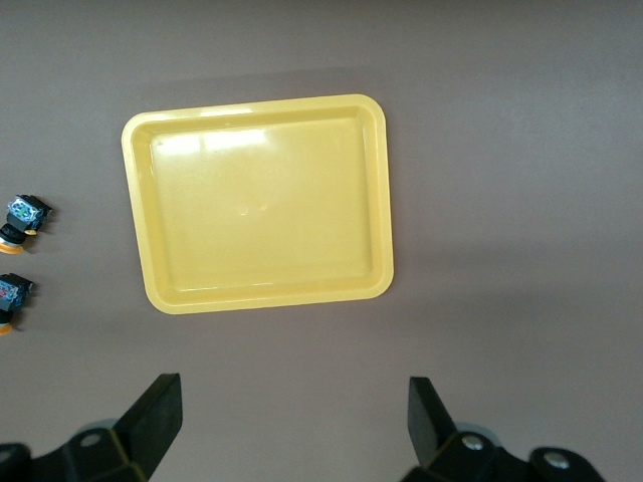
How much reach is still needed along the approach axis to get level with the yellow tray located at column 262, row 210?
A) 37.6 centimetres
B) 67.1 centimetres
A) 37.6 centimetres
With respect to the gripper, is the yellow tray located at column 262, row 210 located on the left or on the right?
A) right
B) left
B) left
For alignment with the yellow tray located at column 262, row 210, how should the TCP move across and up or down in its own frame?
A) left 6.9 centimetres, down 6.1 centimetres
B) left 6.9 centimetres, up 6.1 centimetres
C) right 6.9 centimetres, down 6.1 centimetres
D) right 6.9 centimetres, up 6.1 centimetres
B) left 6.9 centimetres, up 6.1 centimetres
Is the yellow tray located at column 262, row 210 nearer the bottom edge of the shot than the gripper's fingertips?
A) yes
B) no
B) no
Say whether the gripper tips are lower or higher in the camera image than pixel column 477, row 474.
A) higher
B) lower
A) higher
